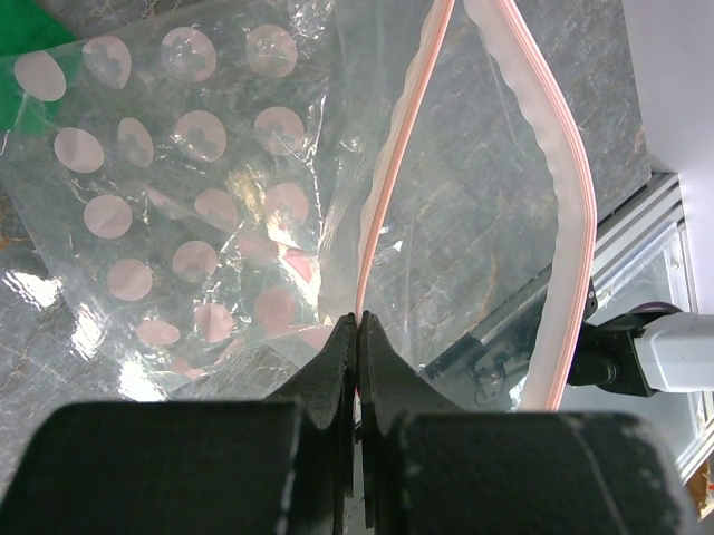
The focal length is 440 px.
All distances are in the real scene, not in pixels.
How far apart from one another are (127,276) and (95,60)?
0.471 feet

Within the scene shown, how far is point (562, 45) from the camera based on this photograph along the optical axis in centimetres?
45.6

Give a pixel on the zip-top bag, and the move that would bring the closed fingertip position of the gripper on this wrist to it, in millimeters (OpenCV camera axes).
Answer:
(190, 201), offset (-126, -69, 171)

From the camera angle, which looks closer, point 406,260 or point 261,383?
point 261,383

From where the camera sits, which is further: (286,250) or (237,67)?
(286,250)

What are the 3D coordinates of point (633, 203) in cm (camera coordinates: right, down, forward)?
(35.7, -8.7, 57.5)

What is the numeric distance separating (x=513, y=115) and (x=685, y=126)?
276 mm

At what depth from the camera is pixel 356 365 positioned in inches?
4.19

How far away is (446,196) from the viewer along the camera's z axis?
427 mm

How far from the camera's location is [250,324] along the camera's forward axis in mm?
357

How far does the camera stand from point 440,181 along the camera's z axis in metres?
0.420

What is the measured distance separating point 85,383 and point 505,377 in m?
0.423

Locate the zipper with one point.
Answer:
(385, 190)

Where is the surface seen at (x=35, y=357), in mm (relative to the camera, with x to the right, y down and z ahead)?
(-224, 60, 295)

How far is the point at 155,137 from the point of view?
30.2 cm

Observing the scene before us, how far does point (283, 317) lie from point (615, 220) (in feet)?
1.476

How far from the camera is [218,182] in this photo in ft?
1.073

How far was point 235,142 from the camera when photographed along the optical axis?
0.327 metres
